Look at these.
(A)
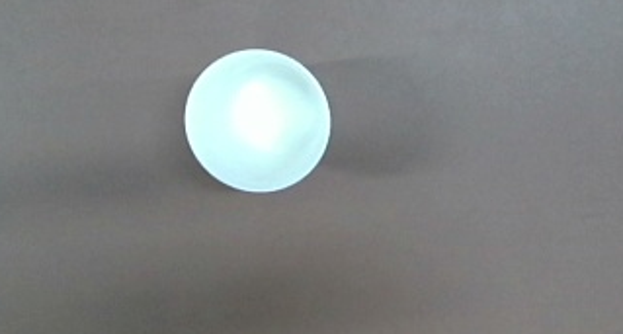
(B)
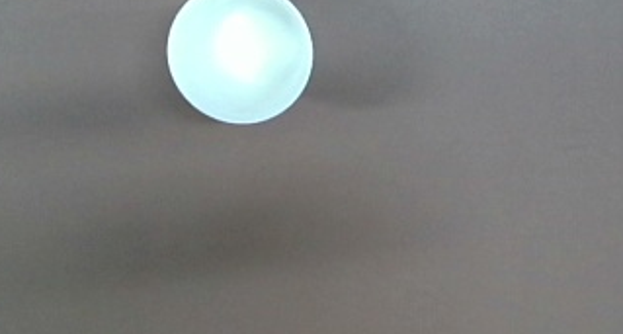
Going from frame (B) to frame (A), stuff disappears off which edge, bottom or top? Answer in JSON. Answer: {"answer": "bottom"}
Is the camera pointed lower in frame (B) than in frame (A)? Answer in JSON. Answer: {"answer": "yes"}
